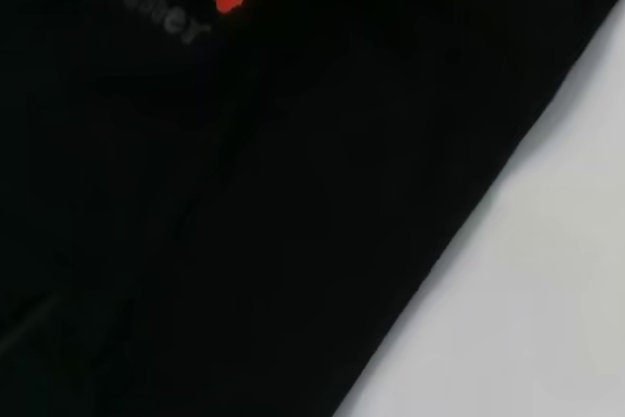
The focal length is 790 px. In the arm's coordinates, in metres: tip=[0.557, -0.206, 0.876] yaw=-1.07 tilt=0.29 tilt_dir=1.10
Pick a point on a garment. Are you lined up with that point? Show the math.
Garment: pixel (239, 99)
Where the gripper would land: (450, 131)
Gap right in the picture ≈ -0.075 m
Gap up in the picture ≈ 0.010 m
Picture right, in the arm's axes = (cos(yaw), sin(yaw)) = (cos(-1.07), sin(-1.07)) = (0.480, -0.877)
Picture up, in the arm's axes = (-sin(yaw), cos(yaw)) = (0.877, 0.480)
Move = gap right · picture right + gap up · picture up = -0.075 · (0.480, -0.877) + 0.010 · (0.877, 0.480) = (-0.027, 0.071) m
Target = tip + move = (0.557, -0.206) + (-0.027, 0.071) = (0.530, -0.135) m
Distance to move = √((-0.027)² + 0.071²) = 0.076 m
Lined up (within 0.02 m)? 0.076 ≥ 0.02, so no
